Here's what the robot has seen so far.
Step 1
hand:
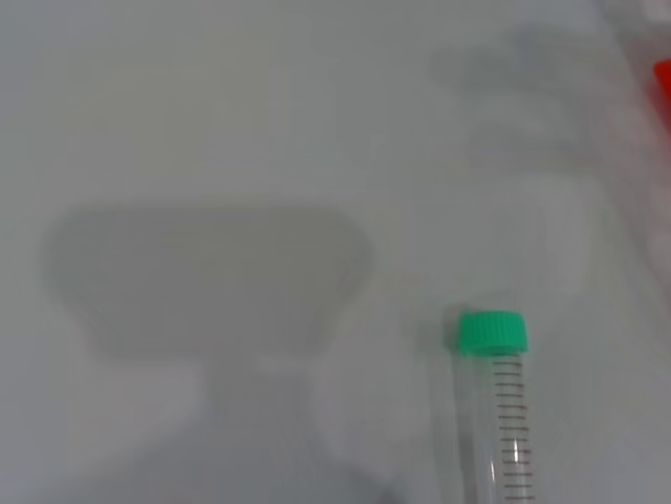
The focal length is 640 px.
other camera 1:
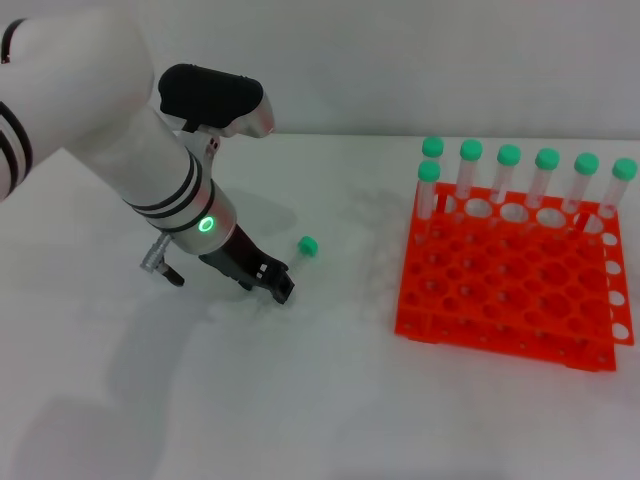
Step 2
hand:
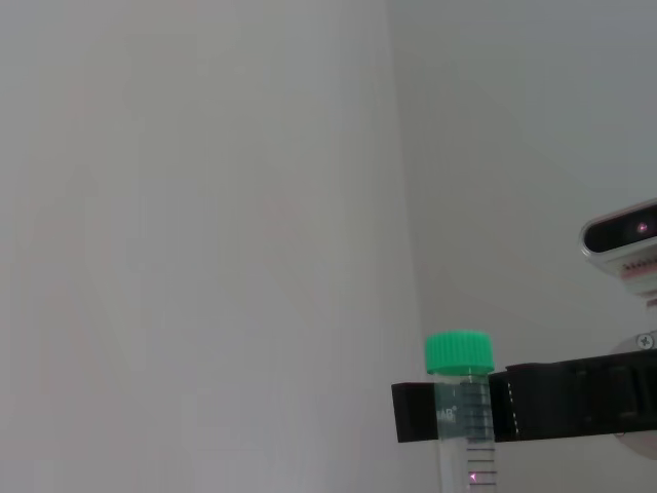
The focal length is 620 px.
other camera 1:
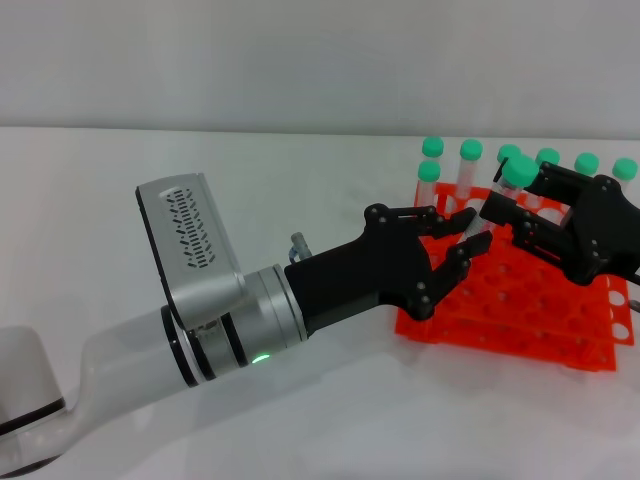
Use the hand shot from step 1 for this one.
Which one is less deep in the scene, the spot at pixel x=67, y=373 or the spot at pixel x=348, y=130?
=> the spot at pixel x=67, y=373
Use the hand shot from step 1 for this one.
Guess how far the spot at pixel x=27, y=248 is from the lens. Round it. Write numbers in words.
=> eight inches
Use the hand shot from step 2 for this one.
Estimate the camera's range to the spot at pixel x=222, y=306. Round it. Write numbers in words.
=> twenty-seven inches
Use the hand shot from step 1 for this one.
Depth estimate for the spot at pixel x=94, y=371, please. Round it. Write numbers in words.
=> eight inches
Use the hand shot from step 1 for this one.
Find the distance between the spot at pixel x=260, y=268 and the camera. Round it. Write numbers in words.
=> eight inches
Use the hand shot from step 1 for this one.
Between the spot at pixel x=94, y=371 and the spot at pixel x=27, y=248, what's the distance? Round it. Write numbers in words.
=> two inches
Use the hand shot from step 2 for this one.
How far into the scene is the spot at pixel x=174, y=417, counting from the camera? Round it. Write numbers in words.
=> twenty-four inches
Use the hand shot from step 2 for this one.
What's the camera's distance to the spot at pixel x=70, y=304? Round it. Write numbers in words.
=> twenty-one inches
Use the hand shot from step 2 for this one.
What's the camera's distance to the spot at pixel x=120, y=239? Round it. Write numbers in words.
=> twenty-three inches
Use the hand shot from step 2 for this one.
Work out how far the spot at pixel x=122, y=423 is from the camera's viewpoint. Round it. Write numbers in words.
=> twenty-two inches
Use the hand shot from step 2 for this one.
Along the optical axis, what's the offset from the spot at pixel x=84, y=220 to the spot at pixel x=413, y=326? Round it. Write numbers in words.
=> sixteen inches
